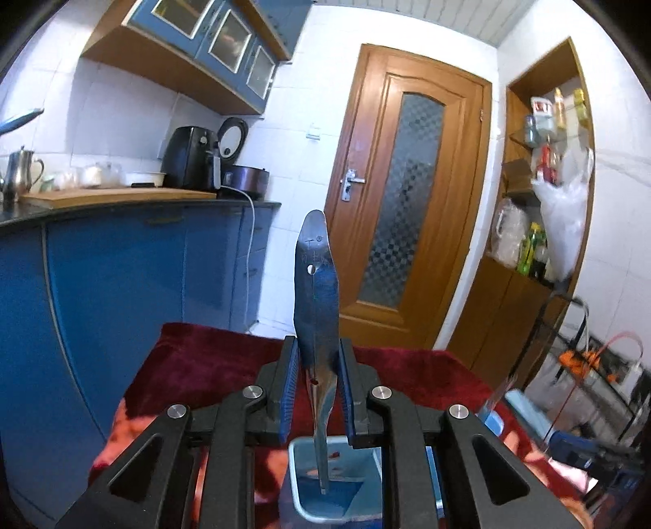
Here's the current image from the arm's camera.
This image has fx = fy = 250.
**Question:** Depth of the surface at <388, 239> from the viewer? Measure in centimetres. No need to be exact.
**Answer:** around 135 centimetres

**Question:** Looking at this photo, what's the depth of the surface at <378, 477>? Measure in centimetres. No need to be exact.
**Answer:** around 14 centimetres

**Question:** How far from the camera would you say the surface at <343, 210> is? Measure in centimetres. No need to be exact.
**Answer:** around 134 centimetres

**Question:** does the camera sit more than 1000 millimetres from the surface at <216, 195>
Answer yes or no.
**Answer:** no

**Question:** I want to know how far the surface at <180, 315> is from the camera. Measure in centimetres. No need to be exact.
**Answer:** around 76 centimetres

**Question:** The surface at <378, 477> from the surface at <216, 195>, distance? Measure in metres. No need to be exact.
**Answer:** around 0.88 metres

